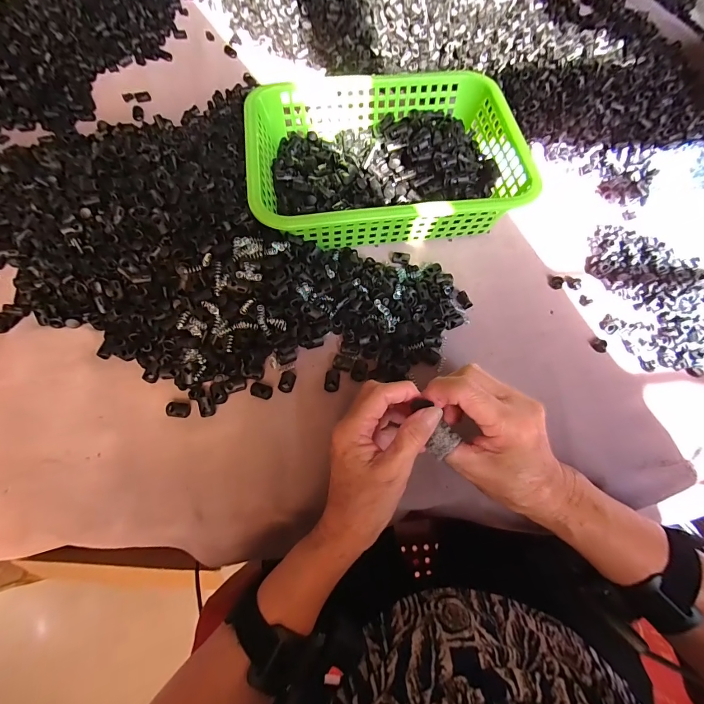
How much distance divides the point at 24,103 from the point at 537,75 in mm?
732

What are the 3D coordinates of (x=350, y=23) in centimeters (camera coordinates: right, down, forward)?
(-0.2, -50.4, 54.6)

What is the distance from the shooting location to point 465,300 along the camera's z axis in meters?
0.387

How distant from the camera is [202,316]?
13.13 inches

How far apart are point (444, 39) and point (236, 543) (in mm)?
758

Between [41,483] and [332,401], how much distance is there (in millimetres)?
255

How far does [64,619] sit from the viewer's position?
75.9 centimetres

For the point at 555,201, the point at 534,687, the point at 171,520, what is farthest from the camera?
the point at 555,201

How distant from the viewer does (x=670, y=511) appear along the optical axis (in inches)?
20.71

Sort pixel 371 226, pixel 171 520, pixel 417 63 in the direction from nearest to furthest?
1. pixel 171 520
2. pixel 371 226
3. pixel 417 63

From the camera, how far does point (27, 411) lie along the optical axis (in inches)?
12.30

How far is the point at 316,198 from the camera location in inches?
15.34

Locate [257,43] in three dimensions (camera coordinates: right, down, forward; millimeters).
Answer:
(-158, -513, 593)

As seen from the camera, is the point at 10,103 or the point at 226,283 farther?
the point at 10,103

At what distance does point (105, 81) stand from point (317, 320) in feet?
1.791

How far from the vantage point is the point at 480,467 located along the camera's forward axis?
0.260m

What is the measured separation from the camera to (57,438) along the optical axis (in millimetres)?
315

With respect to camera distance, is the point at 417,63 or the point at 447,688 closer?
the point at 447,688

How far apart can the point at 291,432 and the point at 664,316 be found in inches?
16.69

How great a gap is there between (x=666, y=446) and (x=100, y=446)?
1.758ft

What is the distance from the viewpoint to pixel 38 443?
1.013ft

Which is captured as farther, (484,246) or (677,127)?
(677,127)

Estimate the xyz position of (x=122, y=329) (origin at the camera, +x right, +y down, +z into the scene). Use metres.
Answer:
(-0.230, -0.022, 0.356)
